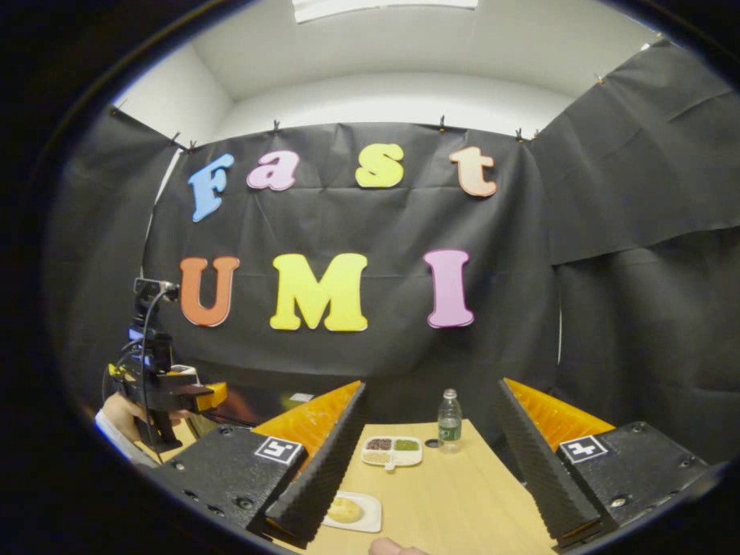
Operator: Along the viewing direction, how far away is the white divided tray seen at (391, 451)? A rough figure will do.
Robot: About 0.55m.
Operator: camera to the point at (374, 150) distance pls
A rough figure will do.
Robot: I'd say 1.05m.
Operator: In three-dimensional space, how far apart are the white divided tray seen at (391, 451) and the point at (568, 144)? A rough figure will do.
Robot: Looks like 1.36m.
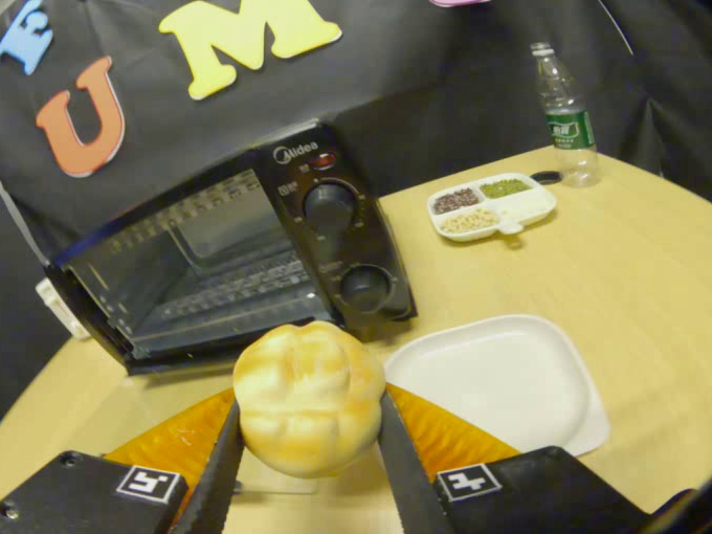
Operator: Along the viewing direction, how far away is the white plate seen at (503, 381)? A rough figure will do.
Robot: About 0.22m.
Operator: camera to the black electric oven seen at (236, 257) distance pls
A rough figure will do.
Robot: I'd say 0.46m.
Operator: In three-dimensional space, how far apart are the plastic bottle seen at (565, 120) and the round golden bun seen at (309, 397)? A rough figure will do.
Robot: Looks like 0.47m.
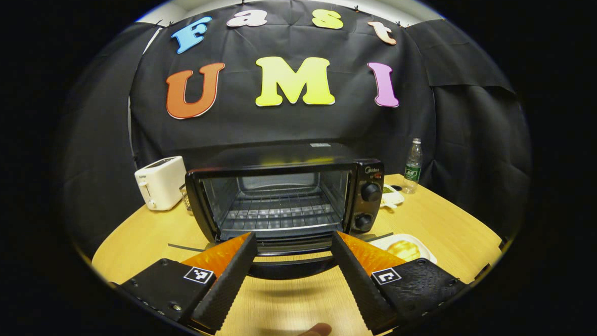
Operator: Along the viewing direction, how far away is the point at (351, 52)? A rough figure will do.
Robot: About 0.56m.
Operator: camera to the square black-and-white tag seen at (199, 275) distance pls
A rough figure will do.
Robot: I'd say 0.06m.
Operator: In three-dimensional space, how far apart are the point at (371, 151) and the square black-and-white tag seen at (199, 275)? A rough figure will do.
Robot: Looks like 0.74m.
